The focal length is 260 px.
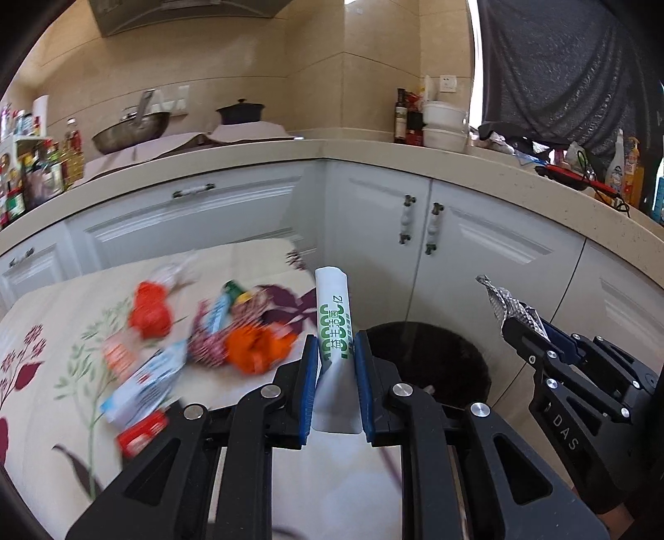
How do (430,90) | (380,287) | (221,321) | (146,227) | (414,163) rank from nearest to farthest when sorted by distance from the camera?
1. (221,321)
2. (414,163)
3. (146,227)
4. (380,287)
5. (430,90)

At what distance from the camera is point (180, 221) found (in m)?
0.568

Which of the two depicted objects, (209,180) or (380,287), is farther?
(380,287)

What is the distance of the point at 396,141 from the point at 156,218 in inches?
33.54

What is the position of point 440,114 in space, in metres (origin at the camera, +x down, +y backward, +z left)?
(-0.592, -0.721, -0.377)

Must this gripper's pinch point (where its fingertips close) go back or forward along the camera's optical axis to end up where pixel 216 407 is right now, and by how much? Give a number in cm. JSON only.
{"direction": "forward", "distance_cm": 3.7}

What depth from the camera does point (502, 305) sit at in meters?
0.154

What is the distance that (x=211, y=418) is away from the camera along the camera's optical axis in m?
0.065

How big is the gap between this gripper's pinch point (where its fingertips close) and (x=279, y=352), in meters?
0.085

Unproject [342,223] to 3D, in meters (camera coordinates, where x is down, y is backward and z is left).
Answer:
(-0.171, -0.781, -0.022)

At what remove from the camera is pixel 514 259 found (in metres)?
0.383

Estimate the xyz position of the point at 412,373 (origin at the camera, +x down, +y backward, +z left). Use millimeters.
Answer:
(214, -531, -174)

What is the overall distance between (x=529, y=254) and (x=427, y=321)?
0.320m

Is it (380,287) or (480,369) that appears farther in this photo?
(380,287)

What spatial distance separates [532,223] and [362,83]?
785 millimetres

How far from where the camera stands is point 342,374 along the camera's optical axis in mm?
102

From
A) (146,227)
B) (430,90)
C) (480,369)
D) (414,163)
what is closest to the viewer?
(480,369)

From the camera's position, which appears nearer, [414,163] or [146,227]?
[414,163]

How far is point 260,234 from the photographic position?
0.741 meters

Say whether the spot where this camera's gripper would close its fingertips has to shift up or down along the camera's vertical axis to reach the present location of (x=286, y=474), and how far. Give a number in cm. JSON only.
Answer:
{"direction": "down", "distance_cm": 9.3}

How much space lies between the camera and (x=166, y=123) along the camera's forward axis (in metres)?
0.600

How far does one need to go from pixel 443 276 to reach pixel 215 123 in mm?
1119

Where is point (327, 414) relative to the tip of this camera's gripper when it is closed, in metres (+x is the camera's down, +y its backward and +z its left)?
(0.020, 0.039, 0.003)

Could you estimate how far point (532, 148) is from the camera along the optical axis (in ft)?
2.015

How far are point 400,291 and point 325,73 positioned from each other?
0.852m

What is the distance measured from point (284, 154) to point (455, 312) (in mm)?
609

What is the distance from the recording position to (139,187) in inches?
17.69
